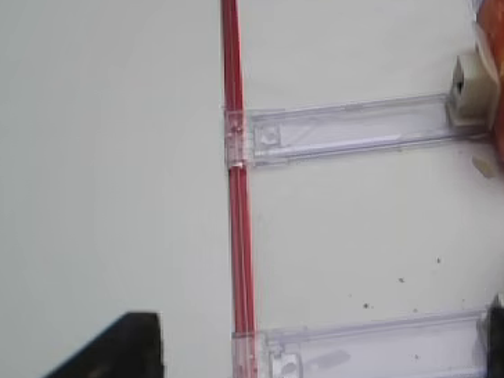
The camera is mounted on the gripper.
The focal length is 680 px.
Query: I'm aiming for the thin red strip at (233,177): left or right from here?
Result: Left.
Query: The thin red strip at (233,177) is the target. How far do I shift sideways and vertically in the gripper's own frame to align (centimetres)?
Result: Left 5 centimetres and down 6 centimetres.
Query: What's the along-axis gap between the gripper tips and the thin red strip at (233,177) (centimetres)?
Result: 26 centimetres.
